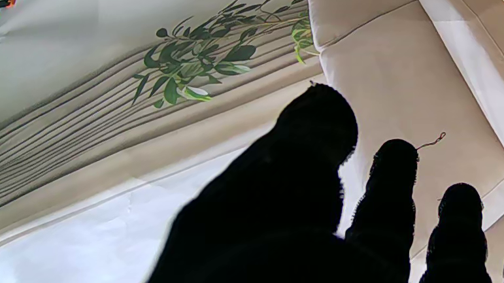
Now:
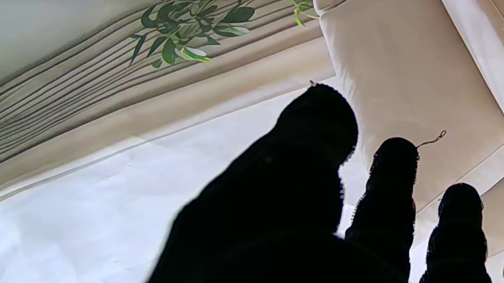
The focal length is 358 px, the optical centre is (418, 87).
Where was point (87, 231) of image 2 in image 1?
[85, 276]
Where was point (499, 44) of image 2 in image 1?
[496, 77]
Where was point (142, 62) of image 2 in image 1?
[144, 102]
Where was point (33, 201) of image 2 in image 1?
[31, 247]
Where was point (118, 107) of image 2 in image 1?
[120, 148]
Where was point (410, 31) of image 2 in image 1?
[409, 65]
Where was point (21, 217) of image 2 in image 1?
[19, 264]
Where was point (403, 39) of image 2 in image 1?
[401, 73]
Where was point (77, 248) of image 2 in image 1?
out of view
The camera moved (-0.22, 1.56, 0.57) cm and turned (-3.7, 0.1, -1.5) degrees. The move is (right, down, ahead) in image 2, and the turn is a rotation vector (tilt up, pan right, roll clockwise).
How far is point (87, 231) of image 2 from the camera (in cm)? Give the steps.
In image 1: (85, 276)
Lens distortion: too large to triangulate
Depth by eye ≈ 51.0 cm
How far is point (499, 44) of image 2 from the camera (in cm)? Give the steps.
In image 1: (496, 77)
Lens distortion: small
Without the rotation = (496, 77) rotated by (3.7, -0.1, 1.5) degrees = (496, 56)
Disparity in y = 56 − 44 = 12 px
Pixels from centre = 56 − 87 = -31 px
Depth = (focal length × move down − pixels from centre × move ahead) / disparity = (358 × 1.56 − (-31) × 0.57) / 12 = (558.48 − (-17.67)) / 12 = 576.15 / 12 = 48.0 cm
